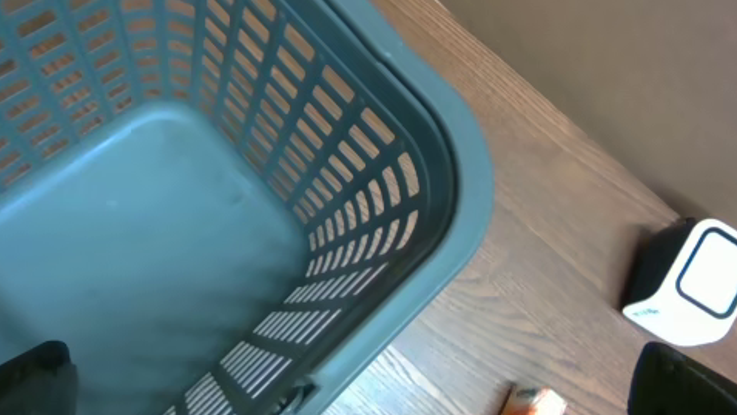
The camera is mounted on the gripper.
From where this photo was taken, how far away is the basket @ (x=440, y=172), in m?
It's roughly 0.27 m from the lens.

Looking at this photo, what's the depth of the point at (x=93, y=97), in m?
Maybe 0.40 m.

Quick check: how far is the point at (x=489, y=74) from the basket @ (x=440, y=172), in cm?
I get 42 cm.

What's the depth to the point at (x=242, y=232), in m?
Around 0.47 m.

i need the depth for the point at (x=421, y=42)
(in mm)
Close to 627 mm.

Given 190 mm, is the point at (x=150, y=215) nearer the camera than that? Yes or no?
no

